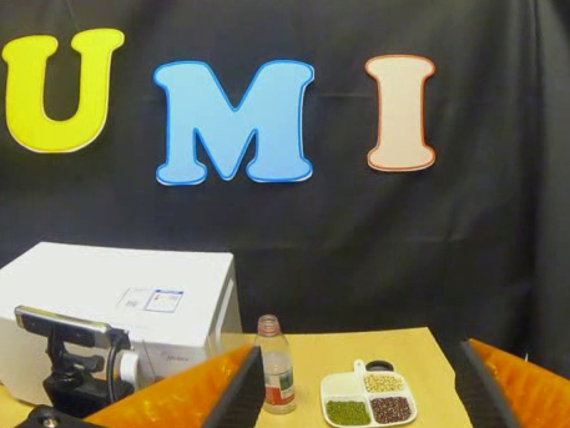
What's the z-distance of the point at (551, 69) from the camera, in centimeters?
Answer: roughly 72.4 centimeters
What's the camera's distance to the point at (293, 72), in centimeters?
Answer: roughly 80.9 centimeters
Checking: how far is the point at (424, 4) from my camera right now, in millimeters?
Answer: roughly 789 millimeters
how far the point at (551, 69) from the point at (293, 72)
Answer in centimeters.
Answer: roughly 61.2 centimeters
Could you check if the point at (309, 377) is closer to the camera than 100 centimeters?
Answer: yes
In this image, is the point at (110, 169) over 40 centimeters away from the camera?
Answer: yes
